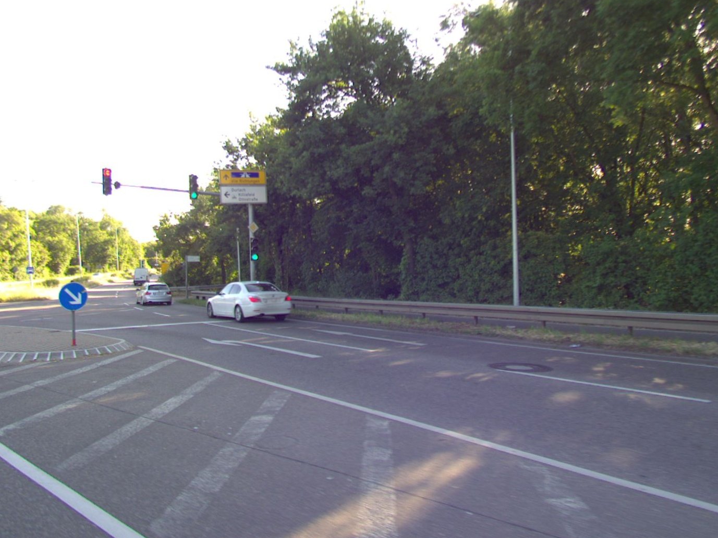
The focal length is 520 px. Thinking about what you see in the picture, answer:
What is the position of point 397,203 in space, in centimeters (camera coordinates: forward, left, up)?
(1978, -144, 242)

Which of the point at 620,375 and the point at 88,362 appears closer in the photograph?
the point at 620,375

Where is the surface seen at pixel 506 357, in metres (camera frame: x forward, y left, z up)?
(10.32, -2.88, -1.68)

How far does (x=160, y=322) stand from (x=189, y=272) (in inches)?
1093

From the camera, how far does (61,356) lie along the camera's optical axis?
10047mm

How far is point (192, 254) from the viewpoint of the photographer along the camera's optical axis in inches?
1784

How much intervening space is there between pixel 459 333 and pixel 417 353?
10.5 feet

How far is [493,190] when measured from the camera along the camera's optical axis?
18.1 metres

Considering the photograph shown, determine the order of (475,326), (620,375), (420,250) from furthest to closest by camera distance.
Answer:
(420,250), (475,326), (620,375)

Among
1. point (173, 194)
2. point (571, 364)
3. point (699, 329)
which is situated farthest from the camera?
point (173, 194)

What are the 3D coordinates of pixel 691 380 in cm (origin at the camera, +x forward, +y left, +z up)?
(768, -475, -156)

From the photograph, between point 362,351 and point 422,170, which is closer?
point 362,351

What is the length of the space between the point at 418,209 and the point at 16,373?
14987mm

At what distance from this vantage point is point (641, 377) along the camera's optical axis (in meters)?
8.02

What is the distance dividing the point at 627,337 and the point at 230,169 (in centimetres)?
2394

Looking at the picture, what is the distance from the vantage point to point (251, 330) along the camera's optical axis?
16.0m

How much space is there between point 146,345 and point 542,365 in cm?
932

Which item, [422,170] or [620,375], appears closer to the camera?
[620,375]

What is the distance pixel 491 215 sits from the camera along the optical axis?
1877 centimetres

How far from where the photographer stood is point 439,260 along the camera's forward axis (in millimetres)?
19471

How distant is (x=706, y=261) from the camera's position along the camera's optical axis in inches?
506

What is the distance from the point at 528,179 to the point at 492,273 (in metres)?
3.30

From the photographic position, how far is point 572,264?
54.0 feet
